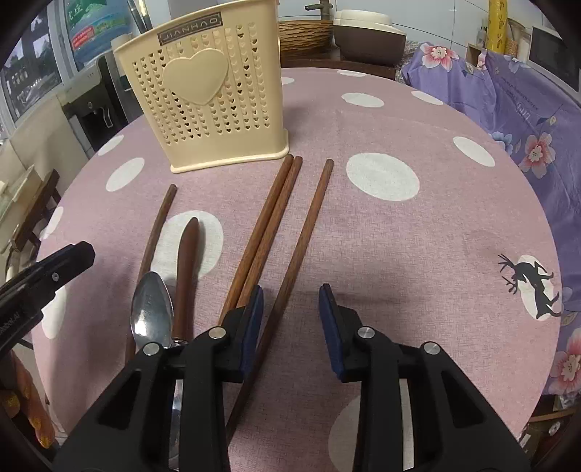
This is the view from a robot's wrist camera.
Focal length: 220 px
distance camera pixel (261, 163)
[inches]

8 inches

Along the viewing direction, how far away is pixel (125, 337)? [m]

0.11 metres

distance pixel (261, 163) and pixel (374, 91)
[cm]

29 centimetres

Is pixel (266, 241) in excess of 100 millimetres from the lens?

yep

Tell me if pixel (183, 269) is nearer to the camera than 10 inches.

yep

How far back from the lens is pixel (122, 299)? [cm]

13 centimetres

